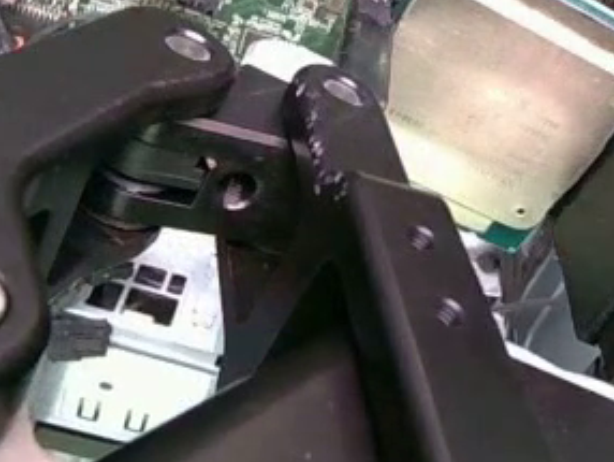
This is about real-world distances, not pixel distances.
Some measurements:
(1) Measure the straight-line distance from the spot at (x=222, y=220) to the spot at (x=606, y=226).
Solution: 6.5 centimetres.
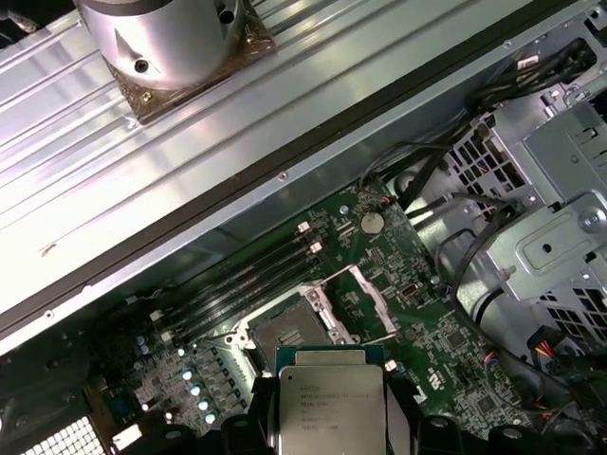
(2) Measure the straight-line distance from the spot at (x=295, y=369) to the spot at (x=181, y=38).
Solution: 30.1 centimetres.
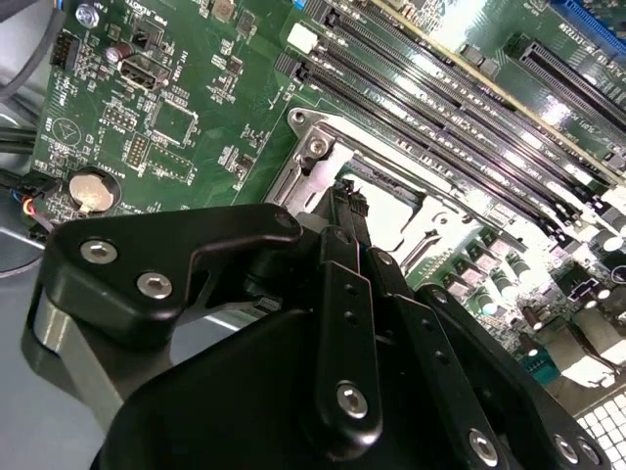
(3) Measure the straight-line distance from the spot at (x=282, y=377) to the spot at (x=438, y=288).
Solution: 7.1 centimetres.
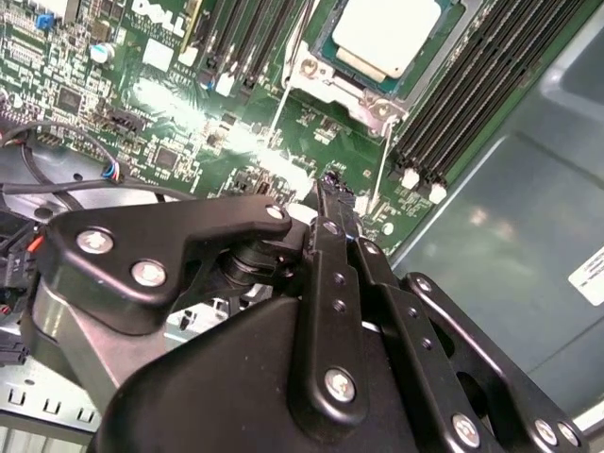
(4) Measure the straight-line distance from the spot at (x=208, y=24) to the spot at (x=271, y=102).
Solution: 4.9 centimetres.
